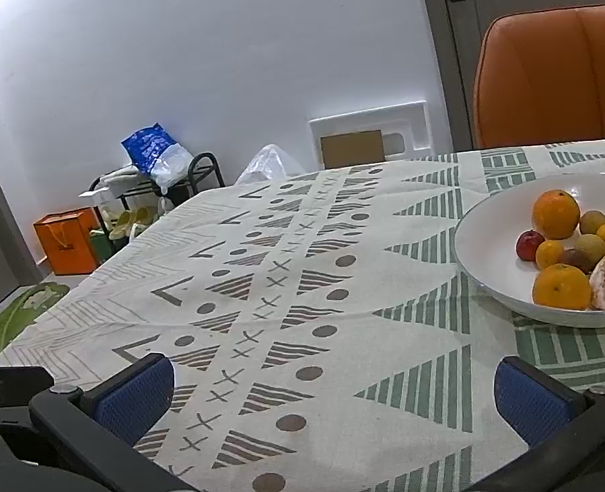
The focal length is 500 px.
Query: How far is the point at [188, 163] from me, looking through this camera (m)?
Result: 2.11 m
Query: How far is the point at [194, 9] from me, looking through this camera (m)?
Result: 1.87 m
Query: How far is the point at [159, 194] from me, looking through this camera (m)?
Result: 2.22 m
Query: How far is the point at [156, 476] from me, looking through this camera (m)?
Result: 0.06 m
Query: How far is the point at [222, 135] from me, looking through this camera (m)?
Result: 2.11 m
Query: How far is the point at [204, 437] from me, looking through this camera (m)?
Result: 0.30 m
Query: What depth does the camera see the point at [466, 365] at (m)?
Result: 0.30 m
